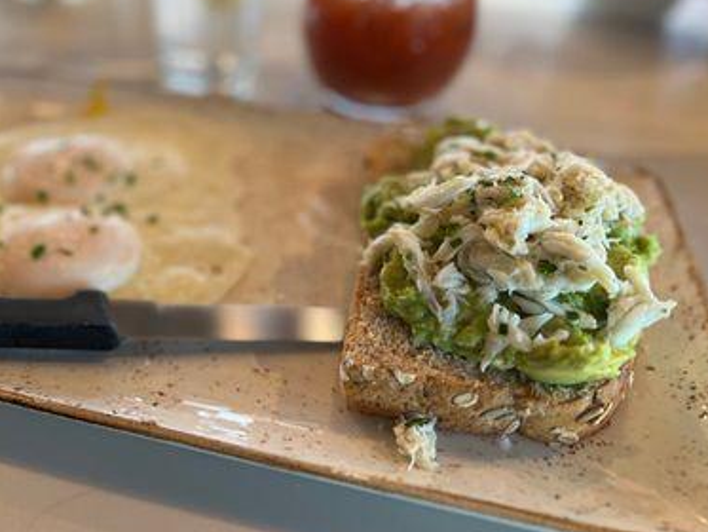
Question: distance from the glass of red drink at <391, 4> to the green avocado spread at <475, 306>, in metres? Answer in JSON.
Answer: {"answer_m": 0.193}

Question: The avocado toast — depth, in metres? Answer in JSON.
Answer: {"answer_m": 0.437}

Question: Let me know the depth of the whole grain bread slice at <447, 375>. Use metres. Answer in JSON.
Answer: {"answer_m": 0.435}

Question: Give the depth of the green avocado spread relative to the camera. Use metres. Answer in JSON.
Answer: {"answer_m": 0.439}

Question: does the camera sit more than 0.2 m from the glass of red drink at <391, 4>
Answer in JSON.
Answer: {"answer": true}

